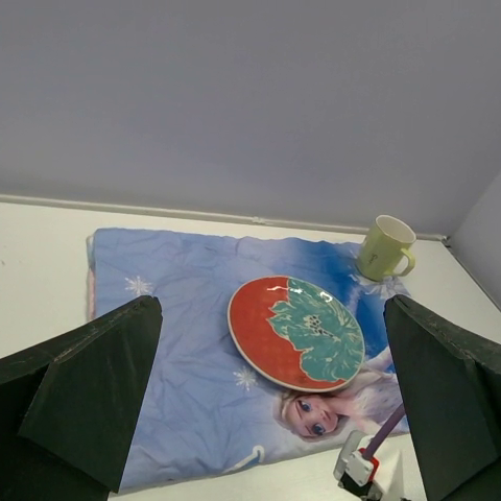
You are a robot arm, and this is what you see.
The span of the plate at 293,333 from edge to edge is 0.210 m.
